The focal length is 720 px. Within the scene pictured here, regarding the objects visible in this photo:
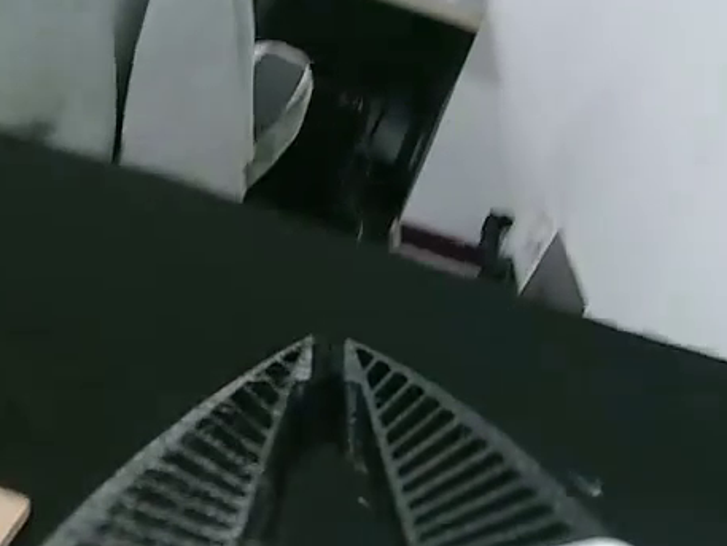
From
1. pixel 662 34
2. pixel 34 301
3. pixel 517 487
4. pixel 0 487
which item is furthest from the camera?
pixel 662 34

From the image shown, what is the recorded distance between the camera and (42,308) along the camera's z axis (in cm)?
38.4

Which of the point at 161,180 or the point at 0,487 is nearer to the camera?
the point at 0,487

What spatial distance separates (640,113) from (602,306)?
38.3cm

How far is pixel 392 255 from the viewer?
520mm

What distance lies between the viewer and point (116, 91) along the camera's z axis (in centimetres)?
65.1

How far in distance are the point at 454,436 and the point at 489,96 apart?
6.344 ft

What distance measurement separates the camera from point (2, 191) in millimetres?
446

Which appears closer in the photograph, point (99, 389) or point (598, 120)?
point (99, 389)

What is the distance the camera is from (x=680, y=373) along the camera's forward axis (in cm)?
51.1

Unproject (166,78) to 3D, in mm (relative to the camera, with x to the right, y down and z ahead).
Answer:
(-178, -175, 647)

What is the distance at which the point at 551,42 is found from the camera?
1.72m

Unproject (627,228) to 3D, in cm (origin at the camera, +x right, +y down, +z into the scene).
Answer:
(49.2, -8.3, 133.5)

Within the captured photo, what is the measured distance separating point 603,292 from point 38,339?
3.851 feet

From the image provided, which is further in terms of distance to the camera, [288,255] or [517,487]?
[288,255]

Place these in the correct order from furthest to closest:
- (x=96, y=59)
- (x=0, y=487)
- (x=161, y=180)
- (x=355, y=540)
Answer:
(x=96, y=59), (x=161, y=180), (x=355, y=540), (x=0, y=487)

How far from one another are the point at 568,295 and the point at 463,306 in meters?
0.93

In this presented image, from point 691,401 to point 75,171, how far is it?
1.446 ft

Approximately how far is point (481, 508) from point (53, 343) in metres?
0.33

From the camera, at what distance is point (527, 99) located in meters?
1.82

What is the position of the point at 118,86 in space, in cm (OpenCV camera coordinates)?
(-22.1, -16.8, 65.1)

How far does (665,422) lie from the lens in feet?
1.52

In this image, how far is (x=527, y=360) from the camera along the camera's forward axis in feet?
1.54
